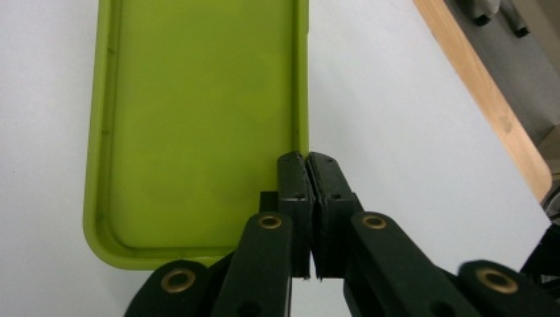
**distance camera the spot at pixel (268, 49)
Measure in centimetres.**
Around 9.8 cm.

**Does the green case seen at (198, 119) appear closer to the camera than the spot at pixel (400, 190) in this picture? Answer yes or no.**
Yes.

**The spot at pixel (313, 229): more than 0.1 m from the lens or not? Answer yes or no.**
No.

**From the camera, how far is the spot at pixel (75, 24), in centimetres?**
Around 18.6 cm.

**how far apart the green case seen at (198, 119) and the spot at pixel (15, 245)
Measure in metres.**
Around 0.136 m.

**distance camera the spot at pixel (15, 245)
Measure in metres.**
Around 0.148 m.

